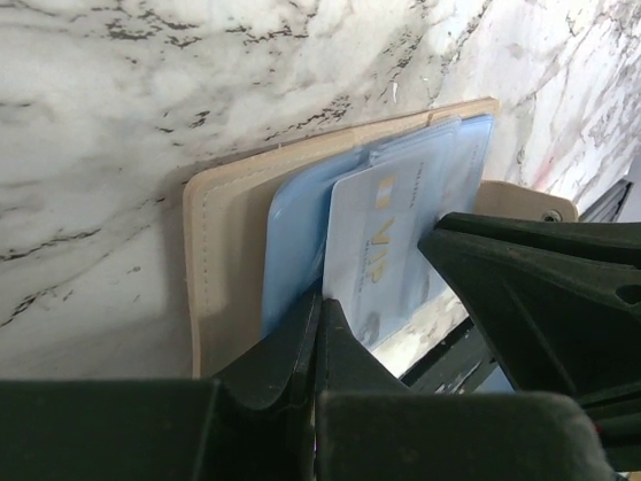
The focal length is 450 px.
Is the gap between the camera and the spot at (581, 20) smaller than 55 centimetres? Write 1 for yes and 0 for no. 1
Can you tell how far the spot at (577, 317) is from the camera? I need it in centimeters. 15 centimetres
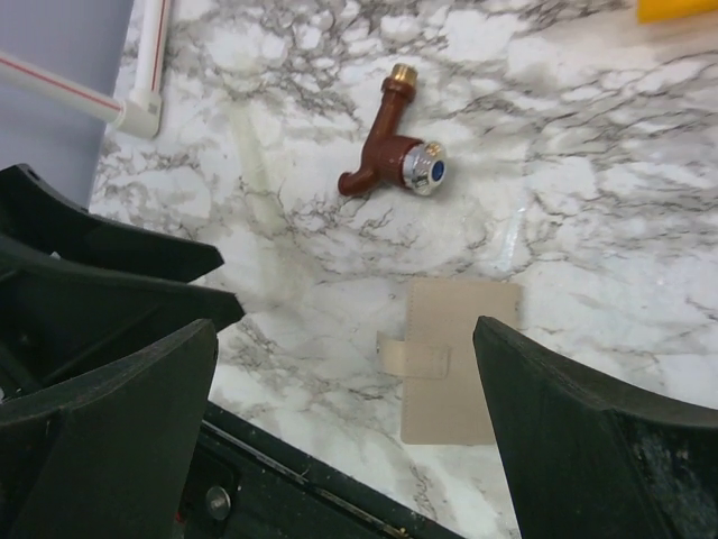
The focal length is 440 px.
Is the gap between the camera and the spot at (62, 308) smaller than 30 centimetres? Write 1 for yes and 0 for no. 1
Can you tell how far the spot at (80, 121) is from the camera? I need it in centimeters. 57 centimetres
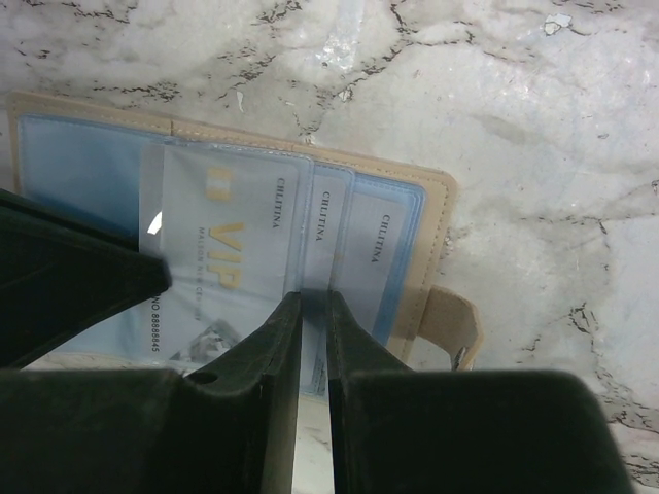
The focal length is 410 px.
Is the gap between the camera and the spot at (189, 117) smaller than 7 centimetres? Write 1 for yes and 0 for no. 0
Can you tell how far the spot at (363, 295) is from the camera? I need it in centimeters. 15 centimetres
